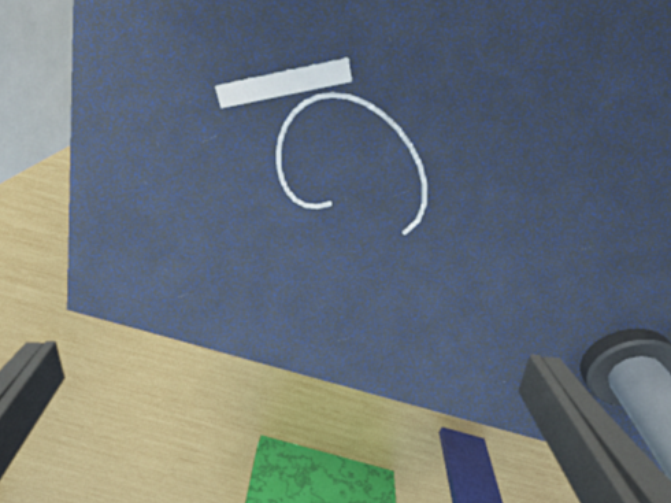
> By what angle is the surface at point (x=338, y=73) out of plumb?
90°
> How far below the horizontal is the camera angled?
61°
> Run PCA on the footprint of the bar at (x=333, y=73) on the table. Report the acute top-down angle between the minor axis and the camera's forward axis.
10°
